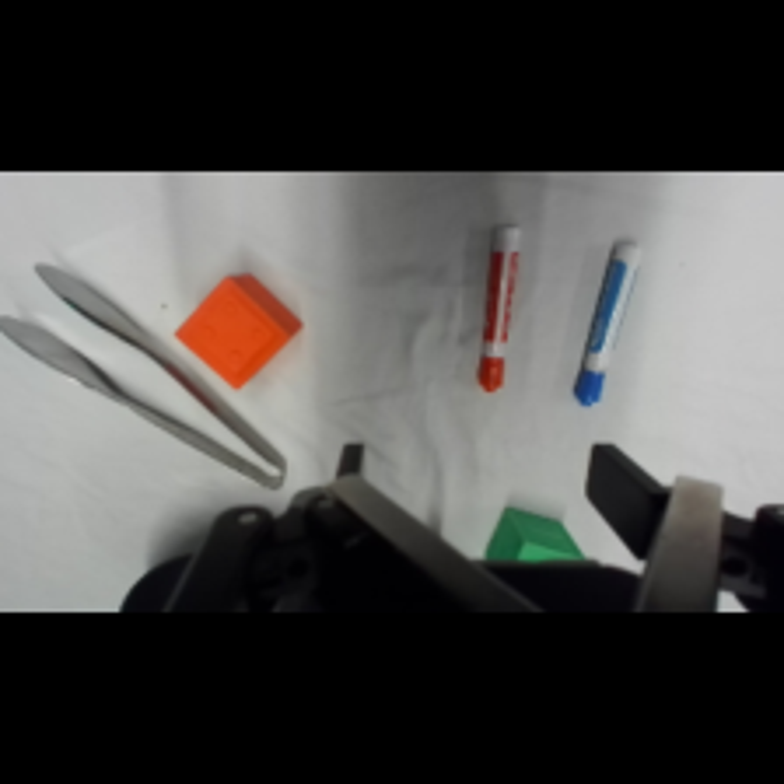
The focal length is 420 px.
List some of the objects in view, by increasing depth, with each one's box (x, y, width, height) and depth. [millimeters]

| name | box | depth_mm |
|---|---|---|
| orange cube | [175, 276, 126, 112] | 291 |
| red marker | [480, 228, 42, 164] | 324 |
| blue marker | [574, 242, 66, 164] | 328 |
| metal tongs | [0, 266, 287, 224] | 329 |
| green block | [486, 508, 98, 56] | 357 |

